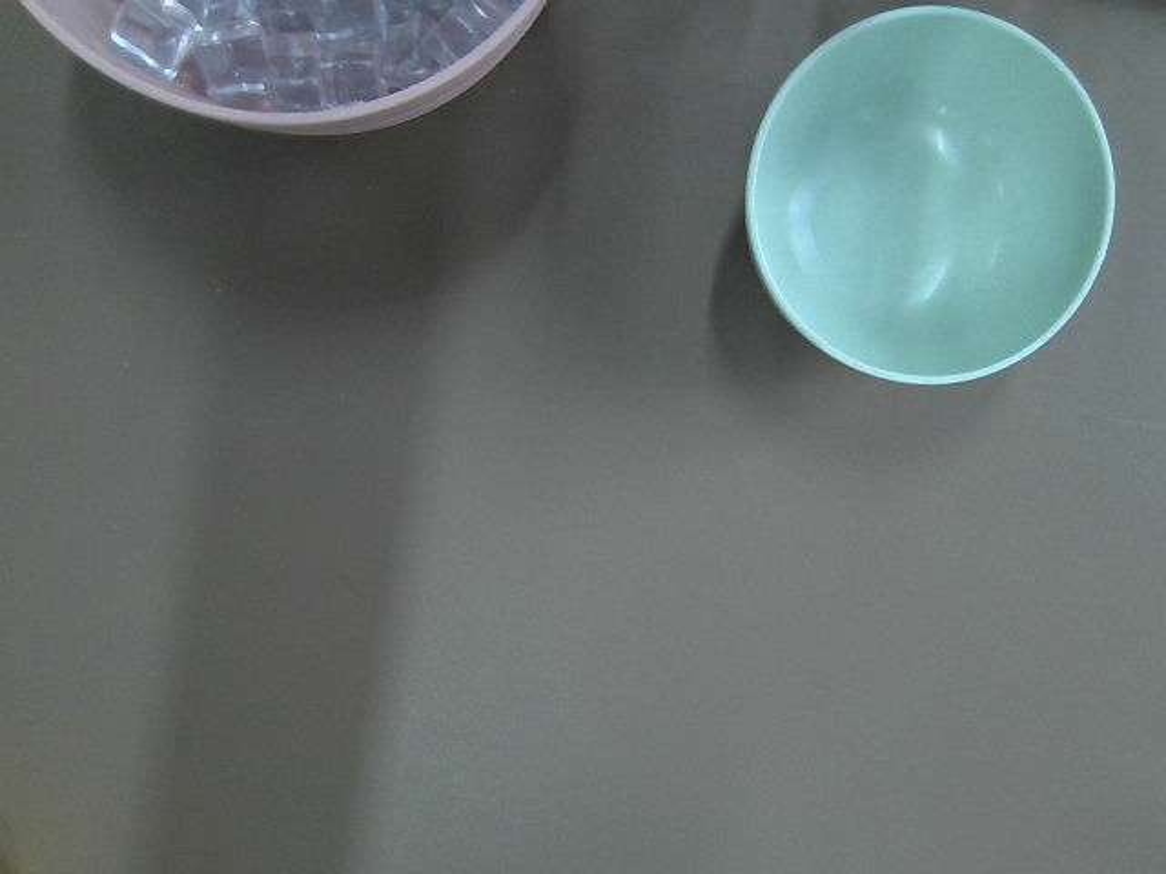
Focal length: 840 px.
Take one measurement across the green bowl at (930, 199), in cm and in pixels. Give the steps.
Real size ≈ 13.4 cm
Opposite edges: (747, 195), (1114, 195)
Apparent size = 1114 − 747 = 367 px
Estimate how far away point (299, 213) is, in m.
0.351
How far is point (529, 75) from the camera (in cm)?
35.3
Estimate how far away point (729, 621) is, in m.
0.370
